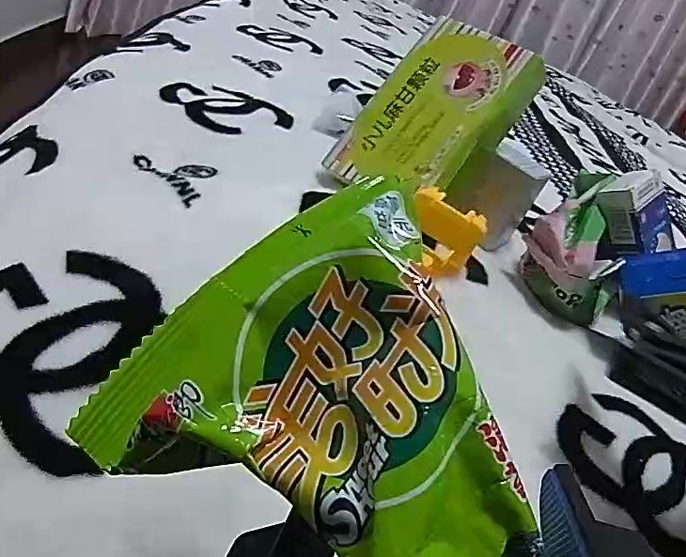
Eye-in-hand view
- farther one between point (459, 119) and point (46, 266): Point (459, 119).
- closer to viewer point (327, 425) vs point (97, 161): Point (327, 425).
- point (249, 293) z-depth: 93 millimeters.
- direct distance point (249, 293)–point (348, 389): 22 millimeters.
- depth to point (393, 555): 88 millimeters.
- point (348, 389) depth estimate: 91 millimeters.
